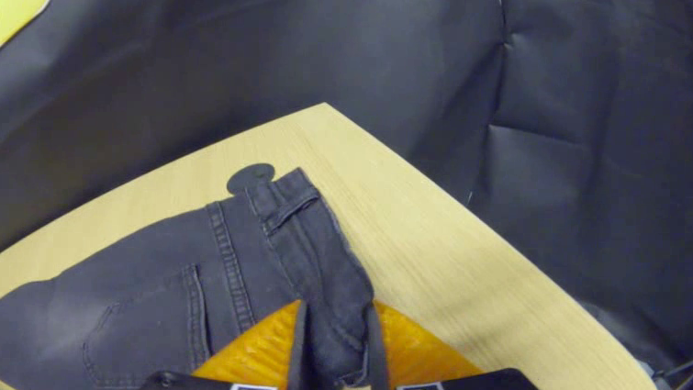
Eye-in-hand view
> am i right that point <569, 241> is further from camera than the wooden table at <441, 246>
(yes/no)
yes
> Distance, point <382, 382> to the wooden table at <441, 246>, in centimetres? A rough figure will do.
11 centimetres
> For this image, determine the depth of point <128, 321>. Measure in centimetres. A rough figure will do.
14 centimetres
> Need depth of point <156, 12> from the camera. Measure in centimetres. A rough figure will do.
25 centimetres
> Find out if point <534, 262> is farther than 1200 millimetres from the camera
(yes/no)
no
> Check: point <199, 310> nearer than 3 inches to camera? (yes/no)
no
